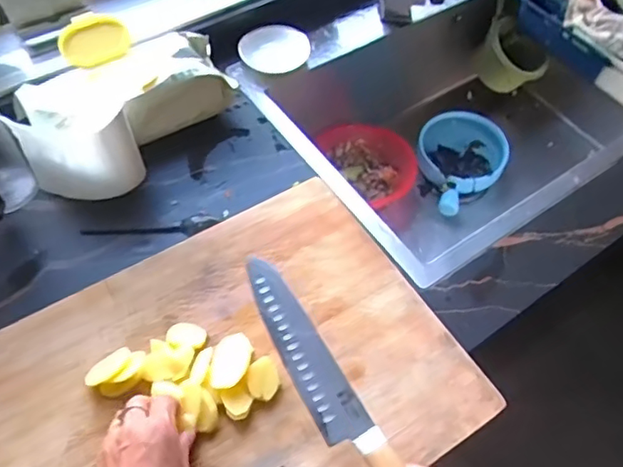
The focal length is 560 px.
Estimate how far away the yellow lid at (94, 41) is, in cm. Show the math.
Edges: (57, 40), (131, 40)
Actual size ≈ 9.4 cm
Apparent size = 131 - 57 = 74 px
Depth = focal length * actual size / apparent size = 560 * 9.4 / 74 = 71.1 cm
